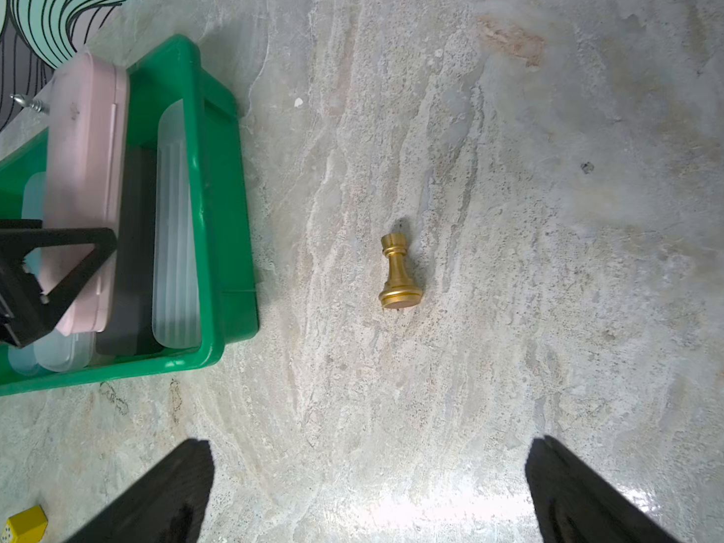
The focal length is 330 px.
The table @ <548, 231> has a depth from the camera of 0.199 metres.
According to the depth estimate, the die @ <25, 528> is 0.396 metres from the camera.
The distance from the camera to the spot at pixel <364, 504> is 0.241 metres.
